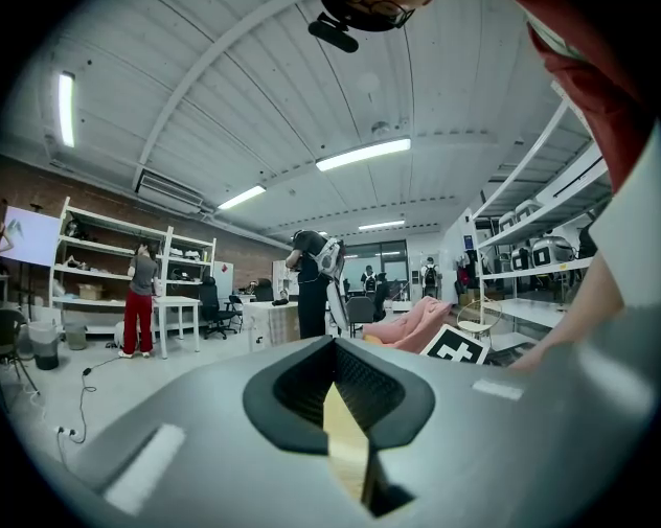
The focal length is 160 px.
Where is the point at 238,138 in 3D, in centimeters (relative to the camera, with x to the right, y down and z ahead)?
(-117.9, -161.8, 150.0)

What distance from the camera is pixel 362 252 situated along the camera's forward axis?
517.9cm

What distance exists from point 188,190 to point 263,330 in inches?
116.50

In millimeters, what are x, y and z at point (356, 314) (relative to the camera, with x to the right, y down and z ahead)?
(393, 773, 2328)

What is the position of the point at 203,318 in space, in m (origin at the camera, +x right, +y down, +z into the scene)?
(-2.519, 1.101, 2.515)

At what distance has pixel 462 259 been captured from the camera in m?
3.900

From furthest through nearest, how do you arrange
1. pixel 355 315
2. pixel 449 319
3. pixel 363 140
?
1. pixel 449 319
2. pixel 355 315
3. pixel 363 140

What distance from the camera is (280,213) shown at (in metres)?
3.808

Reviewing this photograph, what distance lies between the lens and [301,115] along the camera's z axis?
133.1 centimetres

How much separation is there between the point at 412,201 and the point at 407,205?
0.516ft

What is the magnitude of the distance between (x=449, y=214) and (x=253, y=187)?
472.0 centimetres

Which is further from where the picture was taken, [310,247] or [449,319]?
[449,319]

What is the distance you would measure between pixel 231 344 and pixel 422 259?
5.136 m

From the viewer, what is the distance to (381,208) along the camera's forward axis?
359.9 centimetres

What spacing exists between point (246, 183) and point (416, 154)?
2911mm

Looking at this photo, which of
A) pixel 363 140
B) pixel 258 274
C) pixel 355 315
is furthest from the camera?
pixel 258 274

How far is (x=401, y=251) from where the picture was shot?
473.4cm

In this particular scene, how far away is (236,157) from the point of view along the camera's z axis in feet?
5.973

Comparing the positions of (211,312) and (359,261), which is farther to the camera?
(359,261)

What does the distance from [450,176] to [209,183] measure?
14.591 ft

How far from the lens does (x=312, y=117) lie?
1370mm

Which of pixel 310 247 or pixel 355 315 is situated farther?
pixel 355 315

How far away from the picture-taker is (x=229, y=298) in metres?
2.993
